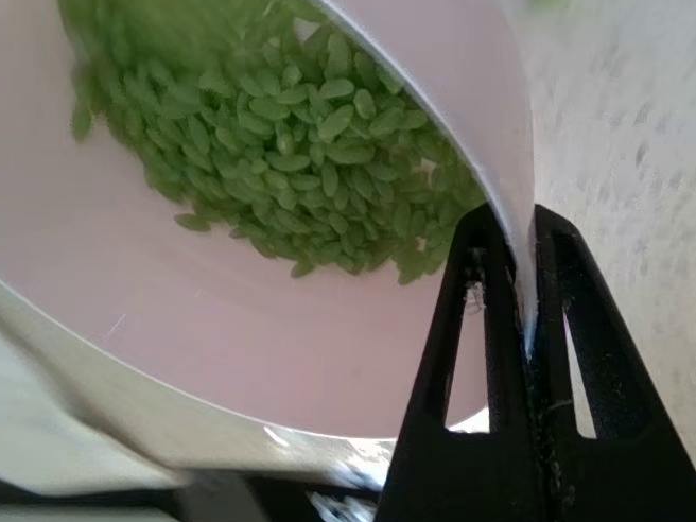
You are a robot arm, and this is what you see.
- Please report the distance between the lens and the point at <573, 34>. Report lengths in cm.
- around 15.5 cm
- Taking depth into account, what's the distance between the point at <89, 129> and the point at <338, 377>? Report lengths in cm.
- around 8.6 cm
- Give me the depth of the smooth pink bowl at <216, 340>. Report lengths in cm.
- around 19.0 cm
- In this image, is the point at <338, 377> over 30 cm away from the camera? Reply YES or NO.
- NO
